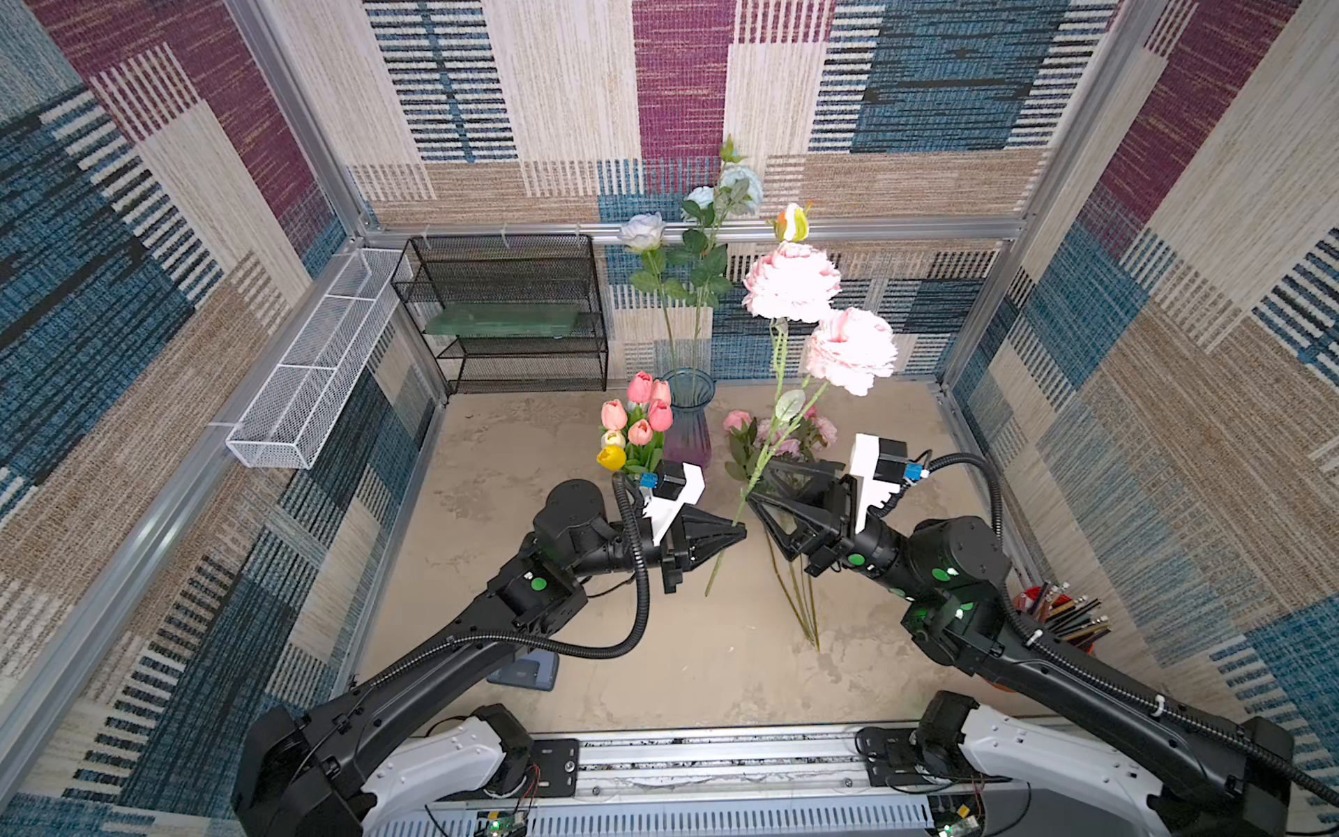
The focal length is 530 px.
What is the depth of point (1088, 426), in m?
0.85
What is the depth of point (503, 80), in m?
0.78
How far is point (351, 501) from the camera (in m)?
0.93
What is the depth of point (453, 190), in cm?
90.4
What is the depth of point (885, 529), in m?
0.53
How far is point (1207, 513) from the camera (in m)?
0.66
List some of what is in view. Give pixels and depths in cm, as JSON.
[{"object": "white wire mesh tray", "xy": [299, 408], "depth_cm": 73.1}, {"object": "black wire mesh shelf", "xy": [496, 311], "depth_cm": 107.8}, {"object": "white rose branch", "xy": [688, 260], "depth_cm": 89.8}, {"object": "green tray on shelf", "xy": [477, 319], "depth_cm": 99.4}]
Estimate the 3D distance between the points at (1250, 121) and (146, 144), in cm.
122.5
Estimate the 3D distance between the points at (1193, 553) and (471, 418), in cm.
124.1
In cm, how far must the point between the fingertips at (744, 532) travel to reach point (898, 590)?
17.1
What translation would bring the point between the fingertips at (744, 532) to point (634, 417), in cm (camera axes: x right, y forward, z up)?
-14.0, 15.3, 13.8
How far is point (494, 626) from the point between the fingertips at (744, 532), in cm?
28.2
